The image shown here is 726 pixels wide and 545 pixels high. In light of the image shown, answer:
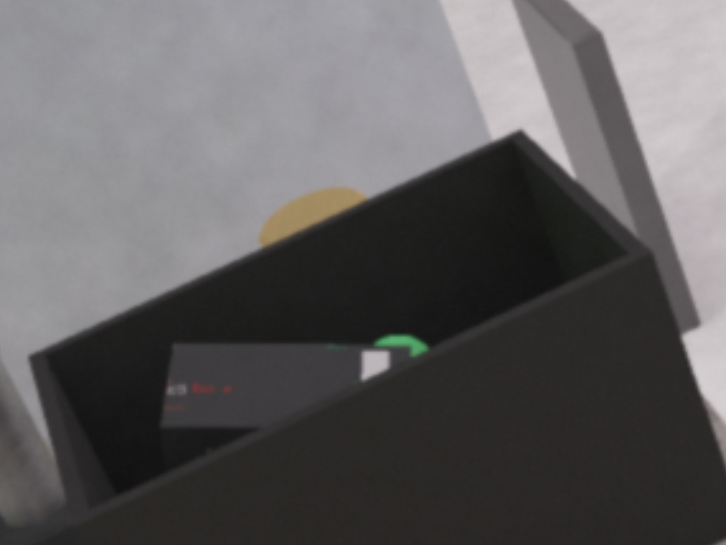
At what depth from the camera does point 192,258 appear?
1.711m

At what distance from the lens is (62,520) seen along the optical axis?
126.6 cm

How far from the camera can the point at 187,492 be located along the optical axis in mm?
980

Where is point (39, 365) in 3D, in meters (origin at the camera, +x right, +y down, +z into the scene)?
(-0.173, 0.050, 1.136)

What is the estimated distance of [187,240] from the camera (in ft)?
5.593

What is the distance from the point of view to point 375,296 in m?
1.181

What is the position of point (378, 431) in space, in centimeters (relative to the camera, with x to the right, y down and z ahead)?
(0.7, 7.5, 99.3)

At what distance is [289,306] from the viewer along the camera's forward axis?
117.0cm

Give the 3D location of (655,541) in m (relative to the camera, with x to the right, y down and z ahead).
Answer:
(0.149, 0.137, 1.056)

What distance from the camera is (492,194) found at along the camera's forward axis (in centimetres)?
117.6

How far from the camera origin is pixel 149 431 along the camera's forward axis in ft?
3.859

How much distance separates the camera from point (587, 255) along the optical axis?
110.8cm
